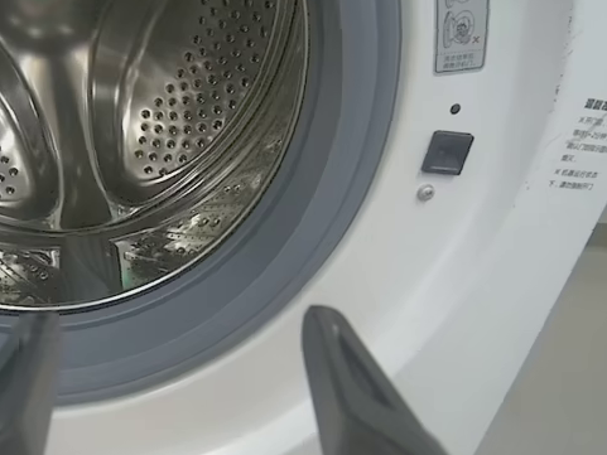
[INFO] the spot at pixel x=495, y=349 depth (from camera): 383 millimeters
[INFO] the spot at pixel x=420, y=14 depth (from camera): 280 millimeters
[INFO] the spot at pixel x=395, y=115 depth (from camera): 304 millimeters
